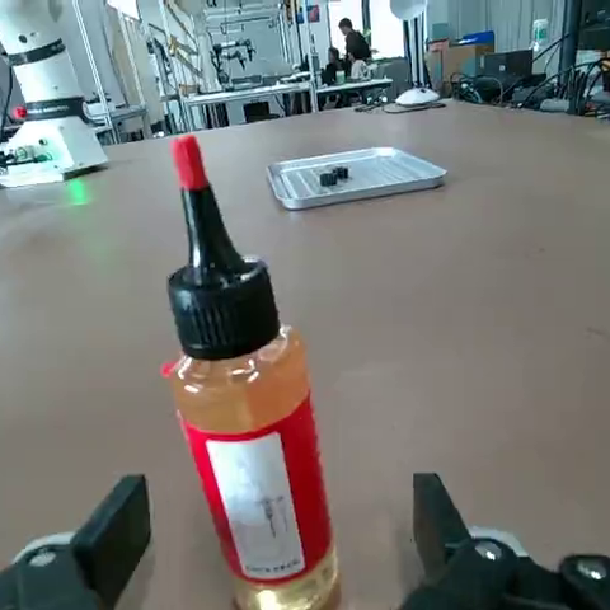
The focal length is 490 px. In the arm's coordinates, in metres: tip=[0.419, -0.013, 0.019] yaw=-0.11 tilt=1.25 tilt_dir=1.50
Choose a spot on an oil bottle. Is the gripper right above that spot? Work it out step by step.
Oil bottle: pixel (238, 378)
Spot straight below the gripper: (295, 532)
Offset right in the picture ≈ 0.000 m
Offset up in the picture ≈ -0.031 m (measured parallel to the ground, though from here the point appears above the landing spot)
Picture right, in the arm's axes = (cos(yaw), sin(yaw)) = (cos(-0.11), sin(-0.11)) = (0.994, -0.110)
Picture up, in the arm's axes = (-sin(yaw), cos(yaw)) = (0.110, 0.994)
Move = offset right · picture right + offset up · picture up = 0.000 · (0.994, -0.110) + (-0.031) · (0.110, 0.994) = (-0.003, -0.031) m
New position = tip + move = (0.419, -0.013) + (-0.003, -0.031) = (0.416, -0.044) m
Distance to move = √((-0.003)² + (-0.031)²) = 0.031 m
Lined up (within 0.02 m)? 0.031 ≥ 0.02, so no
